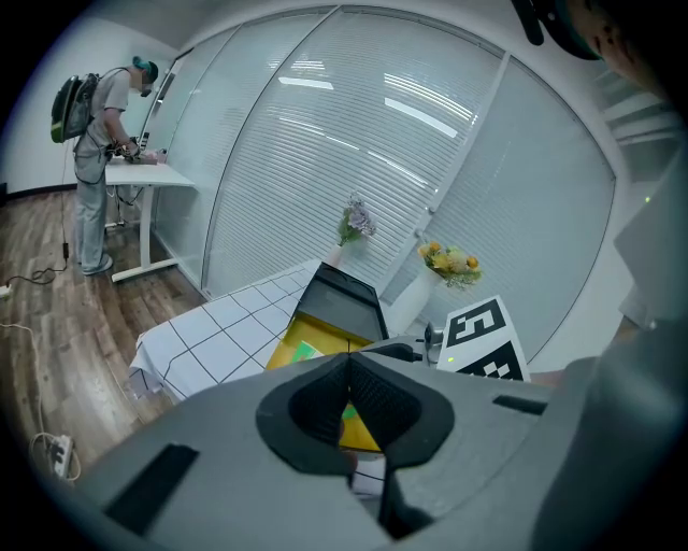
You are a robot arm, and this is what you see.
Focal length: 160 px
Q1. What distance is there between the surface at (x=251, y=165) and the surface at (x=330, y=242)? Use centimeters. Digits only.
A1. 64

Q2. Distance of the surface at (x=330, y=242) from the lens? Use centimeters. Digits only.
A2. 72

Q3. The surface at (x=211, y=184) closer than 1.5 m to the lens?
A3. Yes.

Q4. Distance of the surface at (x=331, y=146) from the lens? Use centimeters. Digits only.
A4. 61

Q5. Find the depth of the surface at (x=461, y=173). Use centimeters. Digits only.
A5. 51

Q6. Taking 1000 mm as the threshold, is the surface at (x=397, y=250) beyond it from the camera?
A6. No.

